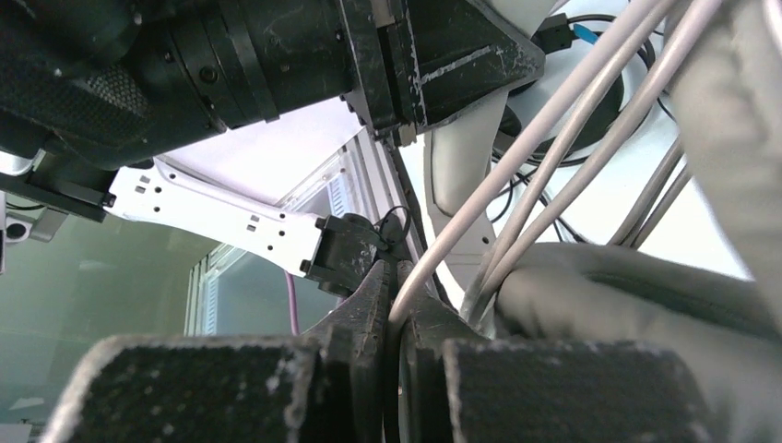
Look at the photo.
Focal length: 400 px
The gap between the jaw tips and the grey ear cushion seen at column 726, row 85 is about 10.8 cm.
